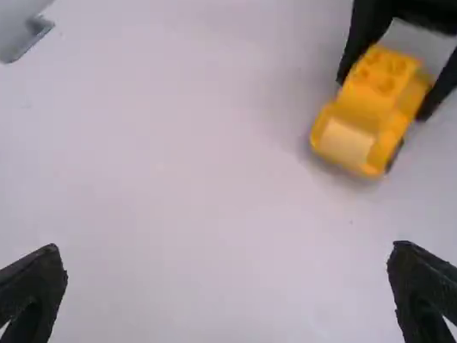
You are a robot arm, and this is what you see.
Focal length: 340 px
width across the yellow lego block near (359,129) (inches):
2
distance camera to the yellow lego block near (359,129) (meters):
0.21
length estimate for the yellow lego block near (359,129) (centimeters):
8
